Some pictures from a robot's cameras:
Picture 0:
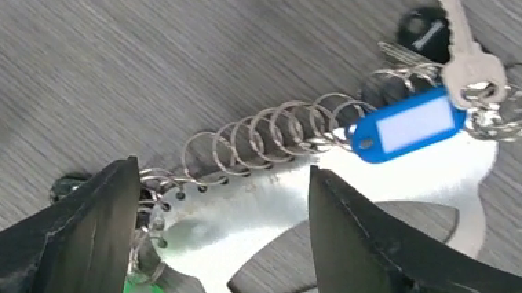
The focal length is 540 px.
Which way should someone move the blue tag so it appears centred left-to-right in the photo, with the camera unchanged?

left

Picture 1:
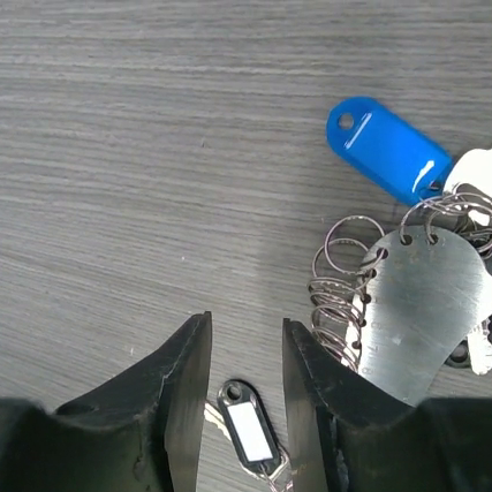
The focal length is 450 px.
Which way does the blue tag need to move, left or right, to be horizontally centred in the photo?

left

